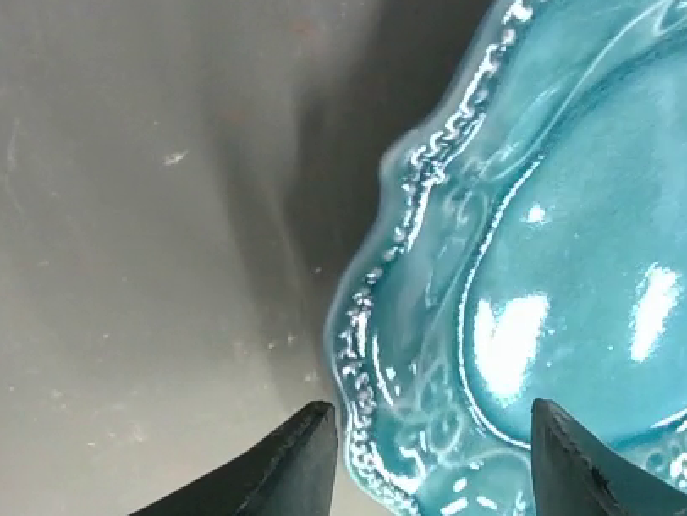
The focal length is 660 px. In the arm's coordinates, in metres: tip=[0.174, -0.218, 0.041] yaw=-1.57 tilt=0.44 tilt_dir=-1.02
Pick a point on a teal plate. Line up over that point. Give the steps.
Teal plate: at (667, 219)
Going straight down, the gripper lands at: (415, 388)
Offset right in the image ≈ 0.073 m
Offset up in the image ≈ 0.026 m
Image right, in the arm's axes = (cos(yaw), sin(yaw)) = (cos(-1.57), sin(-1.57)) = (0.001, -1.000)
Image up, in the arm's axes = (-sin(yaw), cos(yaw)) = (1.000, 0.001)
Move = offset right × image right + offset up × image up = 0.073 × (0.001, -1.000) + 0.026 × (1.000, 0.001) = (0.026, -0.073) m
Goal = tip + move = (0.174, -0.218) + (0.026, -0.073) = (0.200, -0.291) m
Distance to move = √(0.026² + (-0.073)²) = 0.077 m
Lined up before moving (within 0.02 m)? 0.077 ≥ 0.02, so no
